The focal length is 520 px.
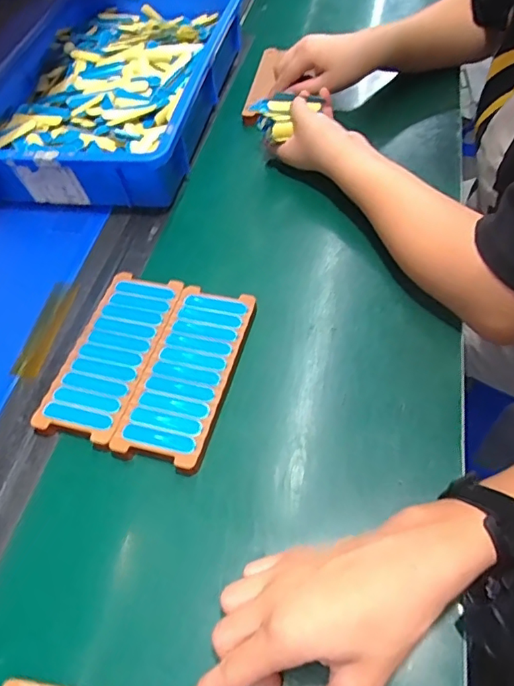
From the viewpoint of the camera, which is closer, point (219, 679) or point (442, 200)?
point (219, 679)

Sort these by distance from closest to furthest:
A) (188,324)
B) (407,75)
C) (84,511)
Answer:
(84,511)
(188,324)
(407,75)

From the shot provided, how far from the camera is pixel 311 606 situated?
0.940 feet

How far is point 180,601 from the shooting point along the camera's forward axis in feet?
1.157

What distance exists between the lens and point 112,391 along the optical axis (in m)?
0.440

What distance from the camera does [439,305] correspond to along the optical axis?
0.469 metres

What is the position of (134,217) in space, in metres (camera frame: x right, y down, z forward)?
(-0.138, -0.141, 0.586)

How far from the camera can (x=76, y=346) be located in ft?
1.546

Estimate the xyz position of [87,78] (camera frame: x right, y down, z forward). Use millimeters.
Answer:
(-214, -334, 657)

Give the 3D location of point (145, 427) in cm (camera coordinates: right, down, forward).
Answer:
(-8.9, 6.8, 41.8)

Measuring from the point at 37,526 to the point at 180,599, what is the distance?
0.411 feet

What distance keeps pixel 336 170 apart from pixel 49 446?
38.6 centimetres

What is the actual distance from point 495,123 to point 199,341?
373mm

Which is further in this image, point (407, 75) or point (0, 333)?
point (407, 75)

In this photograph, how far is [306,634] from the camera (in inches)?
11.10

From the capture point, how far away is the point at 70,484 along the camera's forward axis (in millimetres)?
410

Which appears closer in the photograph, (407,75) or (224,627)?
(224,627)

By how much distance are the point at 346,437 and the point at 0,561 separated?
276 mm

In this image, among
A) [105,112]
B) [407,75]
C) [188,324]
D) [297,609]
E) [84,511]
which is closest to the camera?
[297,609]

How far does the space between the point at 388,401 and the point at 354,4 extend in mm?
842

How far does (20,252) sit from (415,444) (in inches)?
18.08

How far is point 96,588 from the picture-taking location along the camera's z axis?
1.182ft

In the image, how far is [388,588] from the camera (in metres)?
0.286
